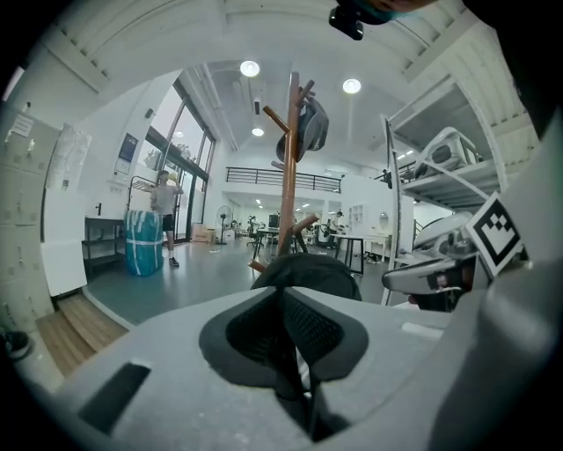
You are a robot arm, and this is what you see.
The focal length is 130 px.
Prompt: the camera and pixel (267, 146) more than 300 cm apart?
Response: Yes

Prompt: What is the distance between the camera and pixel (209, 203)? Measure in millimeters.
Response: That's 4989 mm.

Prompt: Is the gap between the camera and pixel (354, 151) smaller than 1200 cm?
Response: Yes

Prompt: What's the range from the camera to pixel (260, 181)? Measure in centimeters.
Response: Approximately 598.9 cm.

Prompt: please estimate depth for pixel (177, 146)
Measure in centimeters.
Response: It's about 280.4 cm away.

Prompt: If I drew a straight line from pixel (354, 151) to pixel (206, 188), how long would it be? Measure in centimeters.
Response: 650.9 cm

